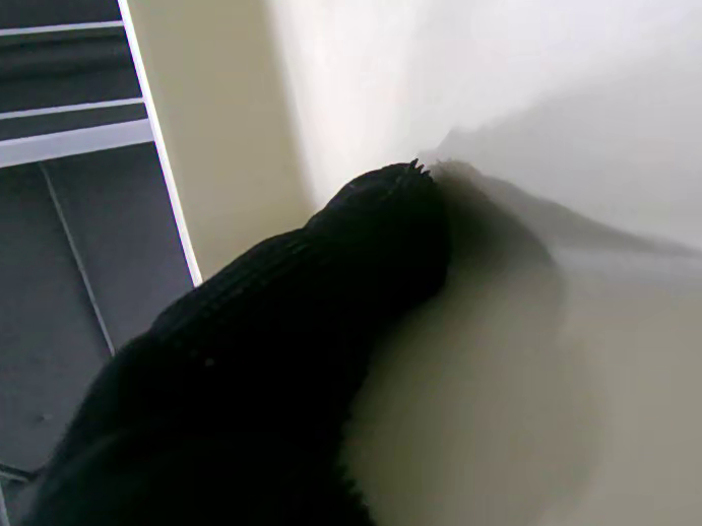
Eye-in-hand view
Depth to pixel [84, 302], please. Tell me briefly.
8.4 ft.

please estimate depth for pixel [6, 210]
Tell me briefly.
Estimated at 8.5 ft.

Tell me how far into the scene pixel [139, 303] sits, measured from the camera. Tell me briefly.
It's about 8.7 ft away.

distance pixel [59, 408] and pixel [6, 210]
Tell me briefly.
Somewhere around 2.9 ft.

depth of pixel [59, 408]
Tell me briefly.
Roughly 7.9 ft from the viewpoint.

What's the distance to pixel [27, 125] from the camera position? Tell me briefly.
Around 8.4 ft.

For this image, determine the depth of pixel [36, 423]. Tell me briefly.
Its depth is about 7.7 ft.

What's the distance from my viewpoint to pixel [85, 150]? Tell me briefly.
Close to 8.8 ft.

